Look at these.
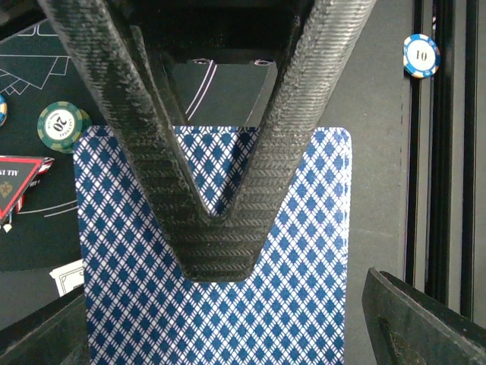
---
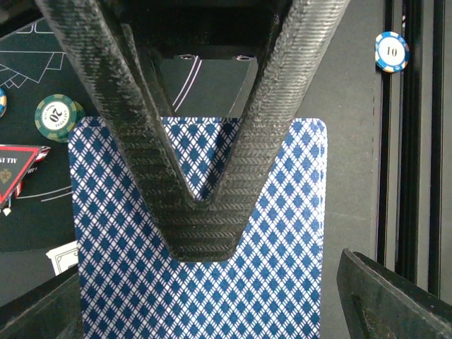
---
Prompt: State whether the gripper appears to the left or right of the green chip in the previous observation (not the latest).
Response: Right

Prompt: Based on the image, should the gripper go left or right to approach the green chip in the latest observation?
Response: Left

